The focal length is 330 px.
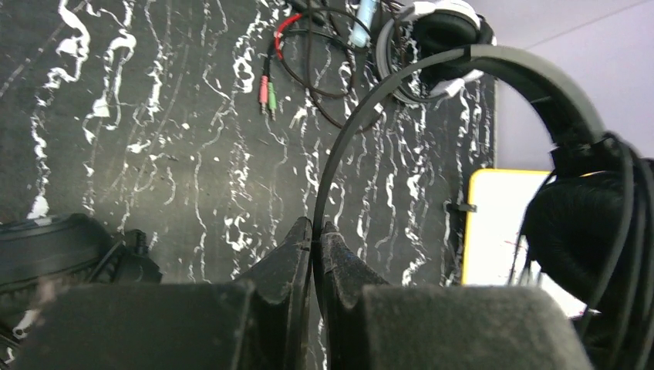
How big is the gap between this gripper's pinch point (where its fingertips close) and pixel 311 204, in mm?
300

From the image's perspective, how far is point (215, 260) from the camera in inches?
14.93

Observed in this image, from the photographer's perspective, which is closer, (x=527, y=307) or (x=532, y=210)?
(x=527, y=307)

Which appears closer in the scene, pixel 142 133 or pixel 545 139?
pixel 142 133

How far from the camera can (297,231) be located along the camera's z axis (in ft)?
0.418

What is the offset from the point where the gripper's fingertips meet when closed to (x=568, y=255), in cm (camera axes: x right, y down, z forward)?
(12.8, 1.6, 1.8)

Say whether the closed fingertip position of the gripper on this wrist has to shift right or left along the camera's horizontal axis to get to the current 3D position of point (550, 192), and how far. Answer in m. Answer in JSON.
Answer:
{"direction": "right", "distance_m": 0.115}

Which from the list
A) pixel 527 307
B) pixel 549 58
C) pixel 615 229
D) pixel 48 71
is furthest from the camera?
pixel 549 58

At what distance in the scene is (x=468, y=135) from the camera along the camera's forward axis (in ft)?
2.101

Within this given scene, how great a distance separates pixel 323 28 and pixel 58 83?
12.76 inches

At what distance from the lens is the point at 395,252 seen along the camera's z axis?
0.526 metres

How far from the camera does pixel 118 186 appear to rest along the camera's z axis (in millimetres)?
332

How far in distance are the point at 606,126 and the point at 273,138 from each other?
583mm

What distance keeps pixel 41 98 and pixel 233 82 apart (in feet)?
0.608

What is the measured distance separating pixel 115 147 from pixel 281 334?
351 millimetres

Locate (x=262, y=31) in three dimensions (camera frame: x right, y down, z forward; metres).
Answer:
(-0.075, -0.200, 0.423)

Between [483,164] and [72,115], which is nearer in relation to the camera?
[72,115]

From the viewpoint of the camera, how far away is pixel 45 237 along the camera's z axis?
229 millimetres

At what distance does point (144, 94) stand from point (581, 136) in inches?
14.58

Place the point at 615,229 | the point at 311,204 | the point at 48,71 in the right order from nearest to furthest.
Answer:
the point at 615,229
the point at 48,71
the point at 311,204

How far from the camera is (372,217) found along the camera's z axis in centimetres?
50.5

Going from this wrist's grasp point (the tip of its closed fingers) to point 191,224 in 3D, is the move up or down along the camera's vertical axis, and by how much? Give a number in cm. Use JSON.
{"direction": "down", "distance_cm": 2.3}

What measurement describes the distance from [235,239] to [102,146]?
0.547ft

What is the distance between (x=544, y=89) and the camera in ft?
0.454

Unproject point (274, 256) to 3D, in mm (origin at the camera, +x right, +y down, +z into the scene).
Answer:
(-14, 20, 101)

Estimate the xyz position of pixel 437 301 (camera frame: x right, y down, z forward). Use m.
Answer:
(0.012, 0.011, 0.033)

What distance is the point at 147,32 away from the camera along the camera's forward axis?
35.2 centimetres
